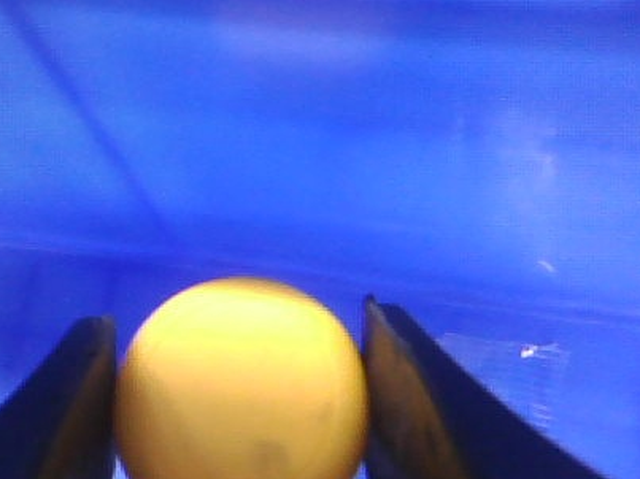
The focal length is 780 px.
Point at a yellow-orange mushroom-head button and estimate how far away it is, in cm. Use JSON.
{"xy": [240, 386], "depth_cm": 9.6}
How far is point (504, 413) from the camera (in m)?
0.084
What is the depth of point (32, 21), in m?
0.094
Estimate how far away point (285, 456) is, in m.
0.093
